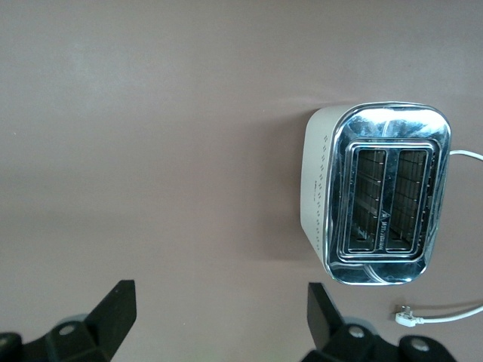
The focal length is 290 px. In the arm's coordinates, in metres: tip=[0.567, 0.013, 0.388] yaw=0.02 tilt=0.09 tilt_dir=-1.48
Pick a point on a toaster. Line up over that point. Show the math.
Toaster: pixel (374, 162)
Going straight down, the gripper lands at: (233, 171)
Gap right in the picture ≈ 0.188 m
Gap up in the picture ≈ 0.036 m
Picture right, in the arm's axes = (cos(yaw), sin(yaw)) = (cos(0.02), sin(0.02)) = (1.000, 0.020)
Picture up, in the arm's axes = (-sin(yaw), cos(yaw)) = (-0.020, 1.000)
Move = gap right × picture right + gap up × picture up = 0.188 × (1.000, 0.020) + 0.036 × (-0.020, 1.000) = (0.187, 0.040) m
Goal = tip + move = (0.567, 0.013) + (0.187, 0.040) = (0.754, 0.053) m
Length of the move = √(0.187² + 0.040²) = 0.191 m
Lined up before moving (within 0.02 m)? 0.191 ≥ 0.02, so no
